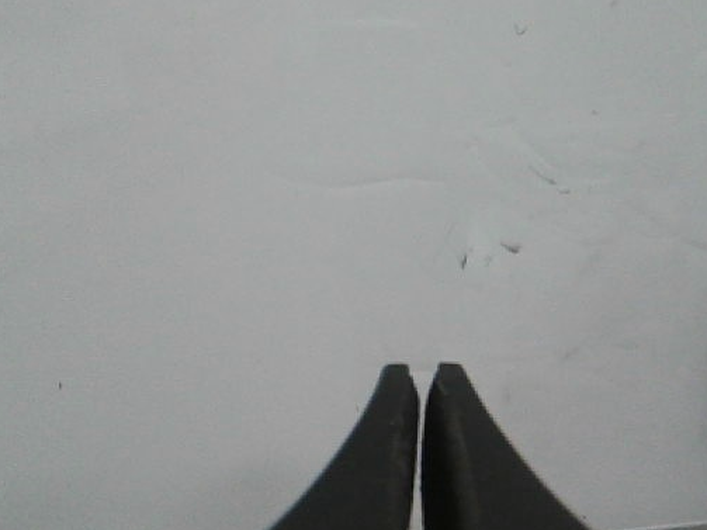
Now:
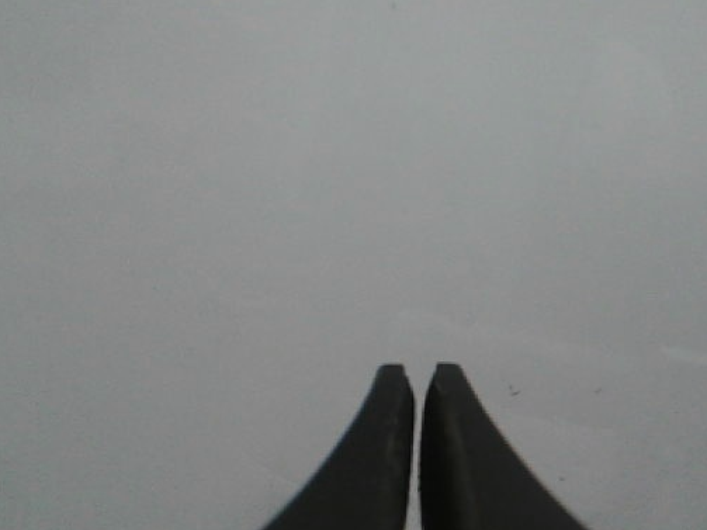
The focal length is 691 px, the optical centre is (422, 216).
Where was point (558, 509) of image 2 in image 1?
on the gripper
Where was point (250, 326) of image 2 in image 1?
[237, 42]
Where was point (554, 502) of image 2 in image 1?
on the gripper
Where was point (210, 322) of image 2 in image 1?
[194, 48]
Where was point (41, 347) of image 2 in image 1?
[38, 118]
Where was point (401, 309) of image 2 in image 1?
out of view
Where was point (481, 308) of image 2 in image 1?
out of view
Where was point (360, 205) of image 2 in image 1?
out of view
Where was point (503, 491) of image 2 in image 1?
on the gripper
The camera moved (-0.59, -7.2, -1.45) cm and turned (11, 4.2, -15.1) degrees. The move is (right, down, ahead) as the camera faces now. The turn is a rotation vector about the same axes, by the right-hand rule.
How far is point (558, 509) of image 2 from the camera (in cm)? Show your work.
Match in image 1: it moves with the camera, so can't triangulate
Depth ≈ 7.5 cm
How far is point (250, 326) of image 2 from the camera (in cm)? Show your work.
Match in image 1: (237, 42)
Lens distortion: small
Corrected for the turn = (237, 42) rotated by (-11, -4.2, 15.1) degrees = (224, 127)
Disparity in y = 127 − 326 = -199 px
Pixels from centre = 127 − 216 = -89 px
Depth = (focal length × move down − pixels from centre × move ahead) ÷ disparity = (691 × (-7.2) − (-89) × (-1.45)) ÷ (-199) = (-4975.2 − 129.05) ÷ (-199) = -5104.25 ÷ (-199) = 25.6 cm
